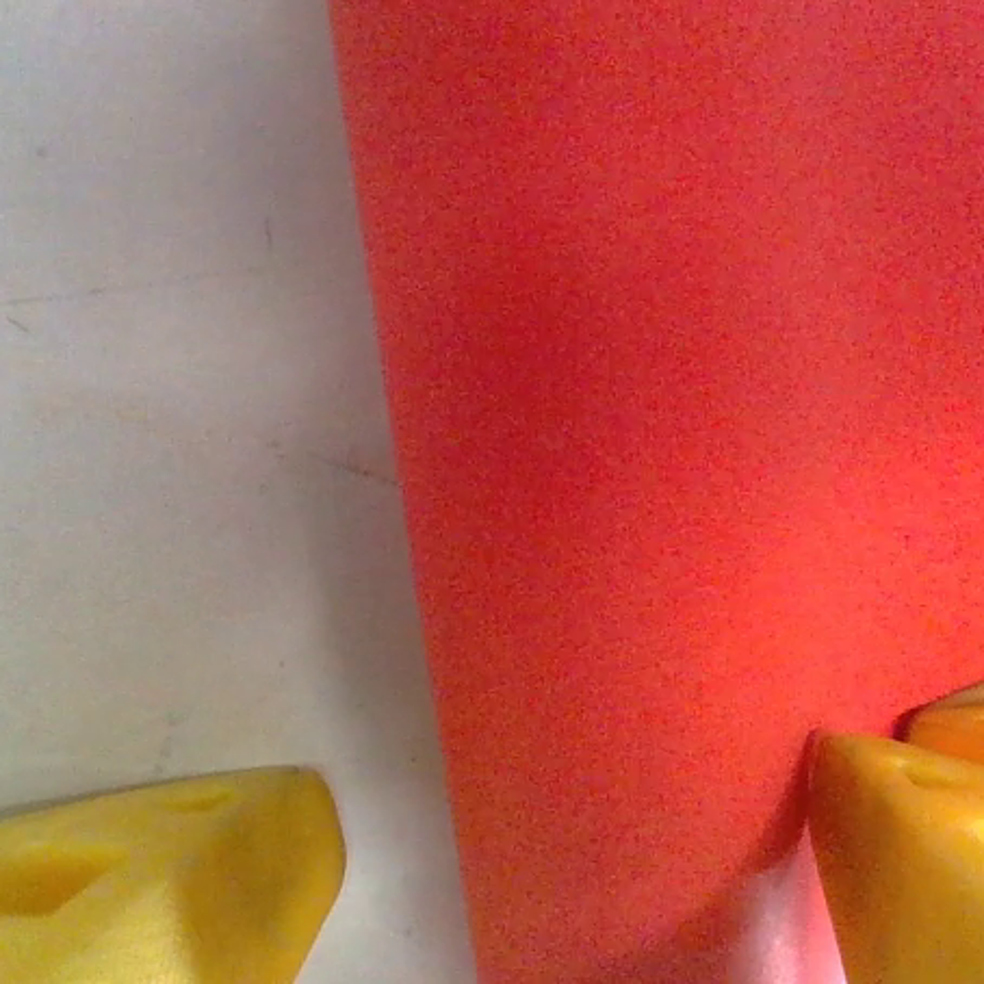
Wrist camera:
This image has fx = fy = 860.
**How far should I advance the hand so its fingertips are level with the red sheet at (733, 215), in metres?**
0.015 m

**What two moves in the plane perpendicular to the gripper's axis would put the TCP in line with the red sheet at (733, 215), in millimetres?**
Right: 18 mm / up: 58 mm

